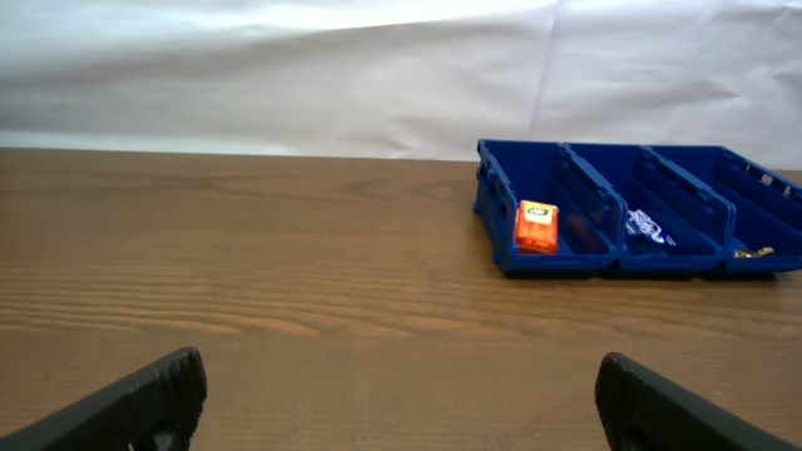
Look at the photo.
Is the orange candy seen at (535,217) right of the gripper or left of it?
right

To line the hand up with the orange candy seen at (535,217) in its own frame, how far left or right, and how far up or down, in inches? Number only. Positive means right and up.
4.7, -3.7

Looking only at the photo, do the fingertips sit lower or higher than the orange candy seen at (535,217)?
lower

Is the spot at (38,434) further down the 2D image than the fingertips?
yes

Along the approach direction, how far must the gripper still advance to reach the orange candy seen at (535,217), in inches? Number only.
11.6

